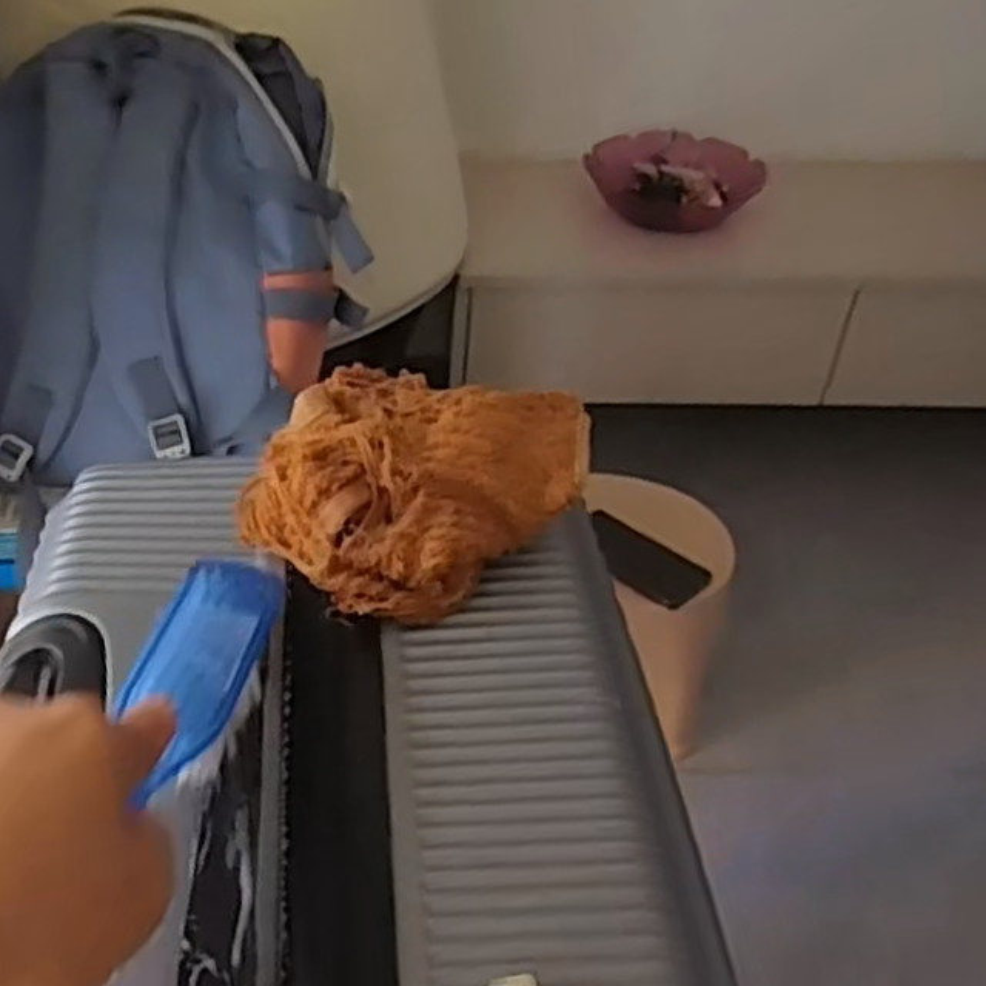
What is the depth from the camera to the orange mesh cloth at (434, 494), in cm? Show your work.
Edges: (240, 496), (582, 494)
Physical size across the view ≈ 14.9 cm
Size in the image = √((582 - 240)² + (496 - 494)²) = 342 px
Focal length ≈ 1080 px
Distance from the camera = focal length · physical size / size in the image = 1080 · 14.9 / 342 = 47.1 cm
